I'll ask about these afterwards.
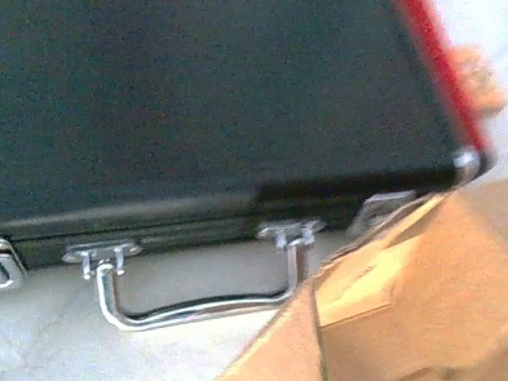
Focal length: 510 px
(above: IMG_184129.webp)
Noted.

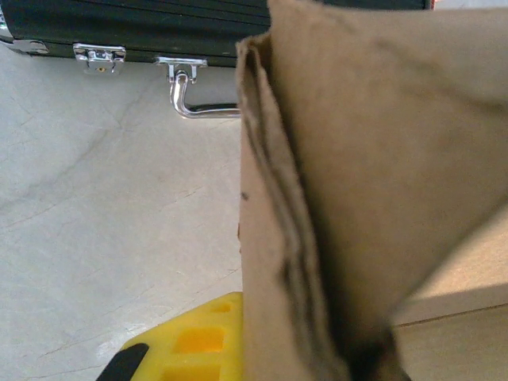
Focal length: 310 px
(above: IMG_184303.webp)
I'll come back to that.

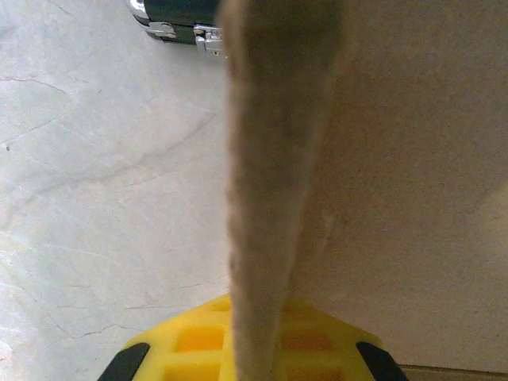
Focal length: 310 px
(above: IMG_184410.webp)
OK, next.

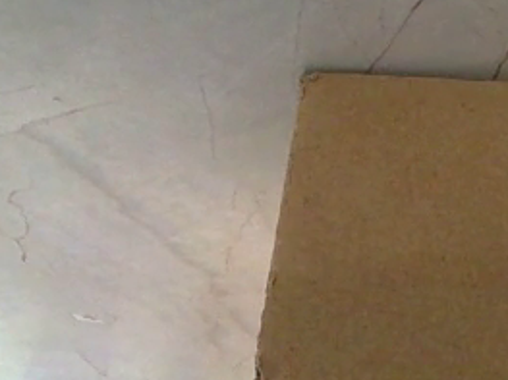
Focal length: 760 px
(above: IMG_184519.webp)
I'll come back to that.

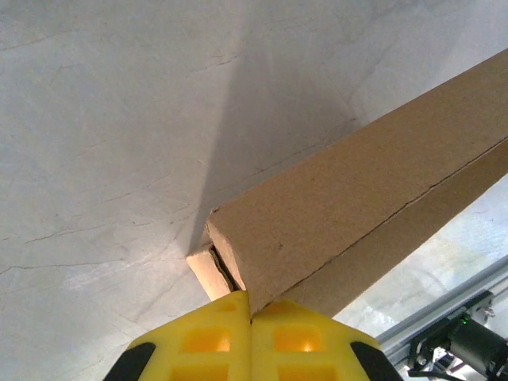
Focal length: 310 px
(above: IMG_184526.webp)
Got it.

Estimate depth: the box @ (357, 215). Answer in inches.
Around 3 inches.
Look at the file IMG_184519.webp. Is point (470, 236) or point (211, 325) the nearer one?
I'd say point (470, 236).
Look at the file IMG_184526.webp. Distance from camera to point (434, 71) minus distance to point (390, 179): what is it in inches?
It's 8 inches deeper.
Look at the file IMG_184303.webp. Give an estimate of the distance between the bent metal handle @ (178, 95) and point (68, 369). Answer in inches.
Best guess: 9 inches.
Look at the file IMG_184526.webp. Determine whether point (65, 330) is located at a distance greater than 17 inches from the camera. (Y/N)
N
